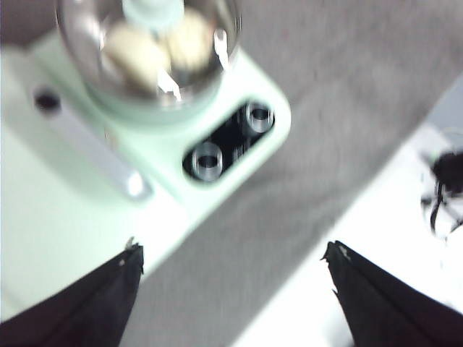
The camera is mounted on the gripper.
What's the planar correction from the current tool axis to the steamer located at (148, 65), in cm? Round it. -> left 8 centimetres, then up 6 centimetres
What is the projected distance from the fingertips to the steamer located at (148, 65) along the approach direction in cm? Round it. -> ~20 centimetres
